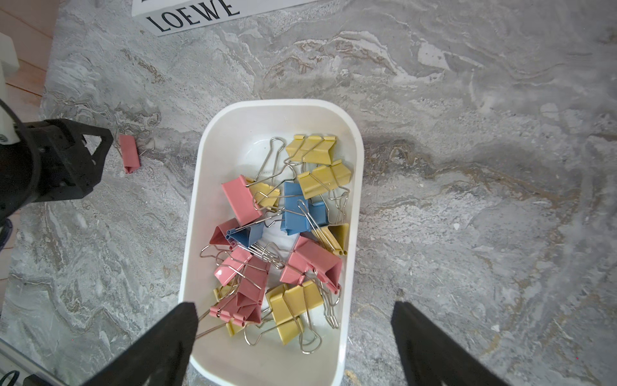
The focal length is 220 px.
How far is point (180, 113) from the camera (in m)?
0.319
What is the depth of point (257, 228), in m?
0.237
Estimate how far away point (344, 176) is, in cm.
22.1
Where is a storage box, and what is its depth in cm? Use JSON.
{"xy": [168, 16], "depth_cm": 30.8}
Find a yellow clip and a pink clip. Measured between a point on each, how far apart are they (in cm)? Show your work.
Yellow clip: pixel (311, 149), depth ≈ 22.7 cm
Pink clip: pixel (131, 164), depth ≈ 32.6 cm
Offset in the image plane ≈ 26.4 cm
Depth offset = 32.6 − 22.7 = 9.9 cm
Total distance = √(offset in the image plane² + depth offset²) = √(26.4² + 9.9²) = 28.2 cm
